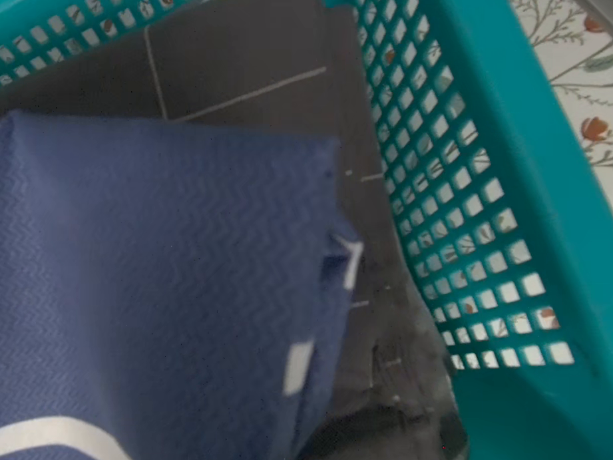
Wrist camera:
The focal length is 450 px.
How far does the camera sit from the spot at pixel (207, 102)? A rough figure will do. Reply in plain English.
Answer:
The spot at pixel (207, 102) sits 17 cm from the camera.
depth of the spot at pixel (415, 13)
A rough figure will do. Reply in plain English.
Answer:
The spot at pixel (415, 13) sits 19 cm from the camera.
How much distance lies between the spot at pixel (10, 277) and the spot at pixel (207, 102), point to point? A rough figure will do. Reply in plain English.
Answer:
Measured in 3D, the distance from the spot at pixel (10, 277) to the spot at pixel (207, 102) is 11 cm.
